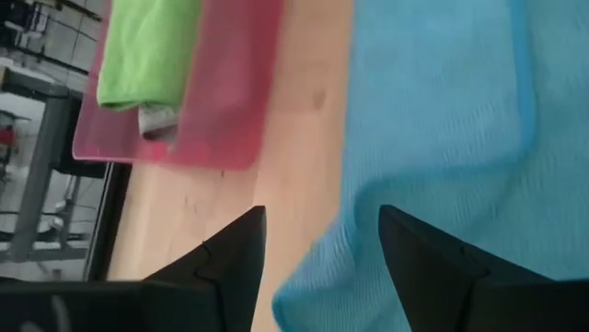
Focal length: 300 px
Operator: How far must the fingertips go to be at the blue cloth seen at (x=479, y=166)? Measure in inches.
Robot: 2.9
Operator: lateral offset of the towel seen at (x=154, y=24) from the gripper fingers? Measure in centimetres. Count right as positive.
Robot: -10.4
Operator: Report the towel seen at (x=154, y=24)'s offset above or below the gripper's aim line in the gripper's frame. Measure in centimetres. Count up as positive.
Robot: 7.8
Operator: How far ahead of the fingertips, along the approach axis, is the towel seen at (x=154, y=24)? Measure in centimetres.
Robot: 11.7
